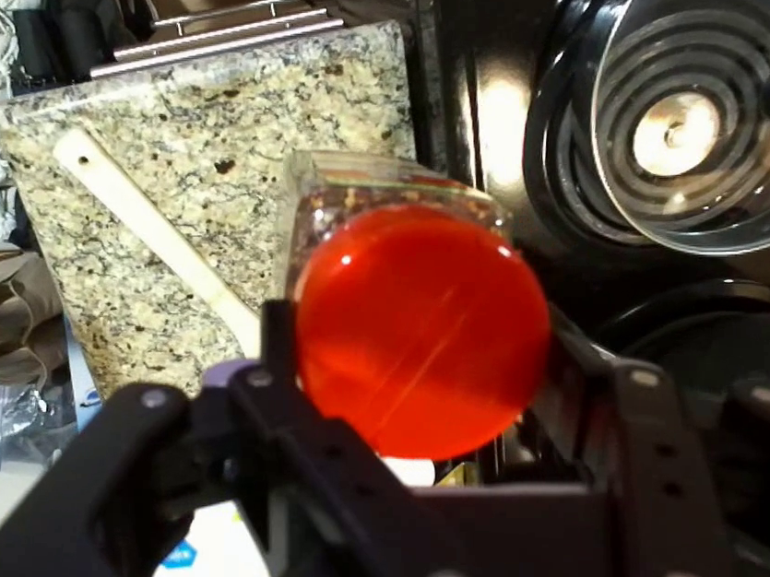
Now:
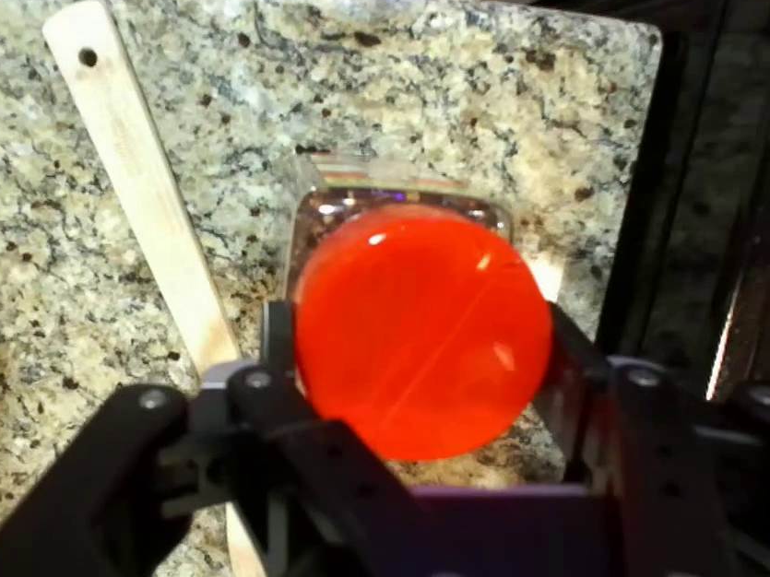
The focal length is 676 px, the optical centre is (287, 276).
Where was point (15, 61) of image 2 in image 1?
[43, 171]
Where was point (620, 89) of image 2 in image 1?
[386, 70]
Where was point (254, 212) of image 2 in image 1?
[204, 206]
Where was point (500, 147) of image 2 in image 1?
[328, 125]
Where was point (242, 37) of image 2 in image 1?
[161, 116]
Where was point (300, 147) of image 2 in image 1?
[216, 164]
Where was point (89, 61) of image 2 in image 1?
[84, 161]
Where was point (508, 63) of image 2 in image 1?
[316, 78]
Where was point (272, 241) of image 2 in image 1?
[222, 220]
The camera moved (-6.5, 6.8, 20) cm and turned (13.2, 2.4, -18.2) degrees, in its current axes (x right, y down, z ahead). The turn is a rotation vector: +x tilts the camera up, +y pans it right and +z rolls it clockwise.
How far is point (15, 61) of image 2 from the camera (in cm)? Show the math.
In image 1: (43, 171)
Lens distortion: small
Corrected for the turn = (43, 171) rotated by (-13.2, -2.4, 18.2) degrees = (37, 250)
Parallax in y = 250 − 61 = 189 px
Pixels from centre = 250 − 276 = -26 px
Depth = (focal length × move down − pixels from centre × move ahead) / parallax = (676 × 6.8 − (-26) × 20) / 189 = (4596.8 − (-520)) / 189 = 5116.8 / 189 = 27.1 cm
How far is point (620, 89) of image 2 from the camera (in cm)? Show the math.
In image 1: (386, 70)
Lens distortion: small
Corrected for the turn = (386, 70) rotated by (-13.2, -2.4, 18.2) degrees = (387, 265)
Parallax in x = 387 − 620 = -233 px
Pixels from centre = 387 − 287 = 100 px
Depth = (focal length × move right − pixels from centre × move ahead) / parallax = (676 × (-6.5) − 100 × 20) / (-233) = (-4394 − 2000) / (-233) = -6394 / (-233) = 27.4 cm
